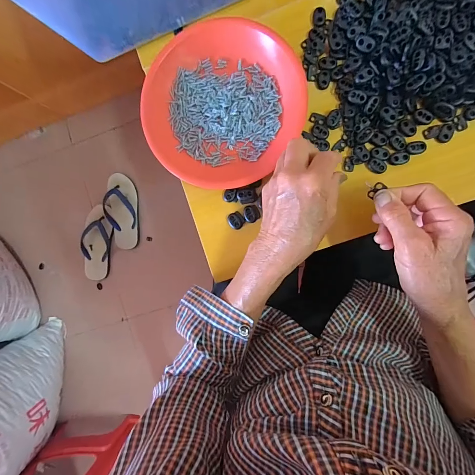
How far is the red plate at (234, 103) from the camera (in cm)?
34.4
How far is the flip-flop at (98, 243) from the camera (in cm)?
89.7
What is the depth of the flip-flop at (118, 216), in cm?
88.9
